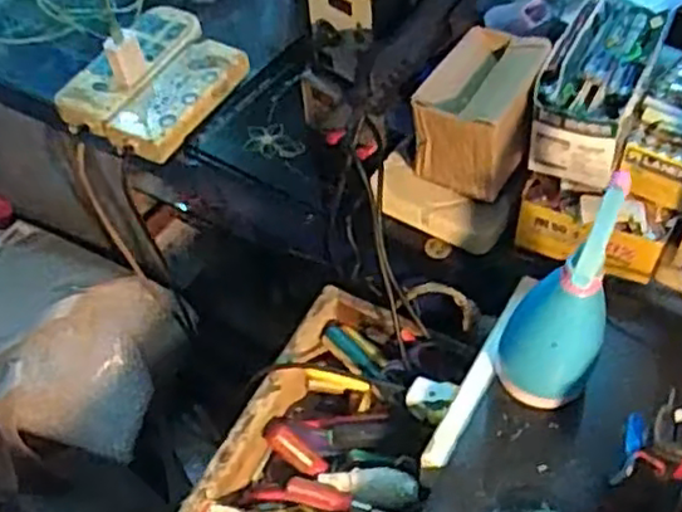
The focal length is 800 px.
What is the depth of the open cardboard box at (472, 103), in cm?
74.5
